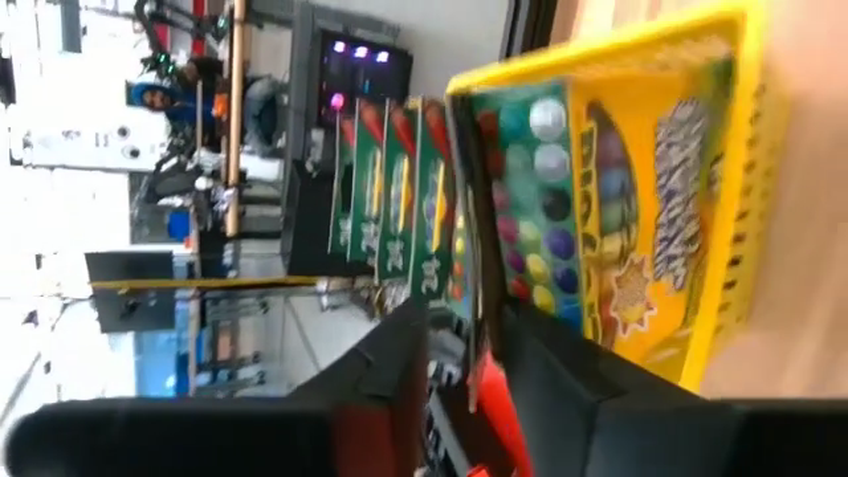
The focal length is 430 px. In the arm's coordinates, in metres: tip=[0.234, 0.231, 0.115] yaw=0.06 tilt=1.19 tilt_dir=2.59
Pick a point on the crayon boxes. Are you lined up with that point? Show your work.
Crayon boxes: at (432, 206)
Spot straight below the gripper: (467, 317)
Gap right in the image ≈ -0.001 m
Gap up in the image ≈ 0.028 m
Image right, in the arm's axes = (cos(yaw), sin(yaw)) = (cos(0.06), sin(0.06)) = (0.998, 0.060)
Image up, in the arm's axes = (-sin(yaw), cos(yaw)) = (-0.060, 0.998)
Move = gap right × image right + gap up × image up = -0.001 × (0.998, 0.060) + 0.028 × (-0.060, 0.998) = (-0.003, 0.028) m
New position = tip + move = (0.234, 0.231) + (-0.003, 0.028) = (0.231, 0.259) m
Distance to move = √((-0.003)² + 0.028²) = 0.028 m
Lined up (within 0.02 m)? 0.028 ≥ 0.02, so no
